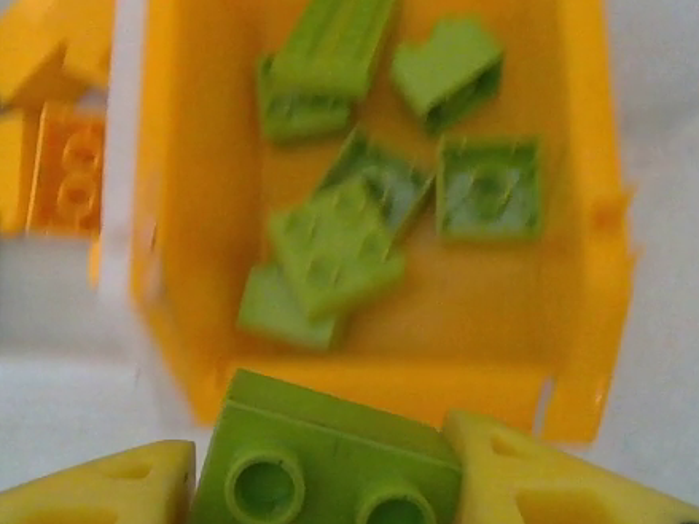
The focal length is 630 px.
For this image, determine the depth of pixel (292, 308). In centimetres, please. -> 19.7
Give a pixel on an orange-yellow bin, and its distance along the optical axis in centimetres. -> (193, 80), 17.7 centimetres
